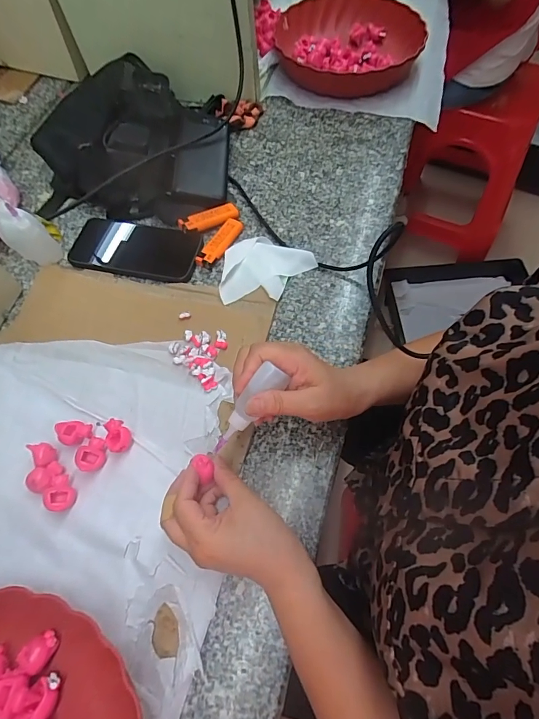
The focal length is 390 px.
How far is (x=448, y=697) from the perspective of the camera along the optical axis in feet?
0.65

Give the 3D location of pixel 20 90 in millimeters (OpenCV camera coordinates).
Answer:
(-434, -471, 701)

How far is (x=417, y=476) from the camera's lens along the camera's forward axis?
0.27m

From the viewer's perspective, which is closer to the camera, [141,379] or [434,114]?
[141,379]

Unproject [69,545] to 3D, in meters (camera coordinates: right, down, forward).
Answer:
(-0.179, 0.166, 0.355)

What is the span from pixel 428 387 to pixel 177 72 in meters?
0.66

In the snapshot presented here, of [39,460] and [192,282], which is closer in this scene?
[39,460]

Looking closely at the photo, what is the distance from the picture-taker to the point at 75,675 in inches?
12.37

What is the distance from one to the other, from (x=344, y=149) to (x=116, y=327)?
432mm

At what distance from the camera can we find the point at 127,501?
14.59 inches

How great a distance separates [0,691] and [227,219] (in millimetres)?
511

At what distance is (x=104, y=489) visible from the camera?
0.38 meters

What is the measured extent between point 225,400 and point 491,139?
115.8 cm

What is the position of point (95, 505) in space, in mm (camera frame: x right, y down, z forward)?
(-163, 137, 372)

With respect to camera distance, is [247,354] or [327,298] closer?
[247,354]

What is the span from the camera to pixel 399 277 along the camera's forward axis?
1.31 metres

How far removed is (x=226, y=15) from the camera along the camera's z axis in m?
0.57

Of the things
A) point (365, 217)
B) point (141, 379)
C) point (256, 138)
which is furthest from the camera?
point (256, 138)

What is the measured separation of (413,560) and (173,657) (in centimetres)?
21.7

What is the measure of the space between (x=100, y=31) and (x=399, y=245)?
1.02m

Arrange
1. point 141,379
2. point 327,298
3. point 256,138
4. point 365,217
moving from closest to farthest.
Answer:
1. point 141,379
2. point 327,298
3. point 365,217
4. point 256,138

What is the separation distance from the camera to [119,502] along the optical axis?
0.37 meters

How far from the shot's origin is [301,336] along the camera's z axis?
45.5cm
